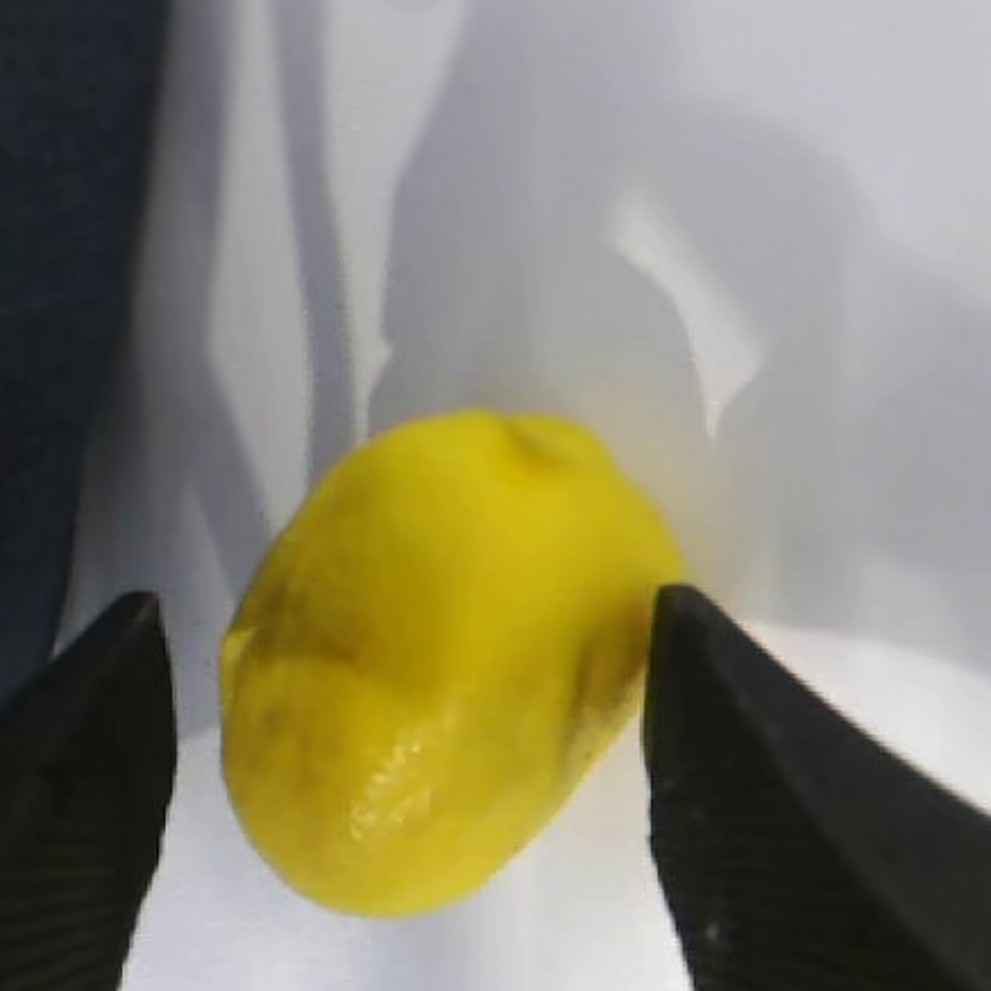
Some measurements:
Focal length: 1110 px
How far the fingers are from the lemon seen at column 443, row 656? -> 0.5cm
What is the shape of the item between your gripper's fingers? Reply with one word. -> Oval
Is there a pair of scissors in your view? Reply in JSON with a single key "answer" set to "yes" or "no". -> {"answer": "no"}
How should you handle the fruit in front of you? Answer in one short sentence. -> Close the fingers gently around its sides so it is held securely without being squashed.
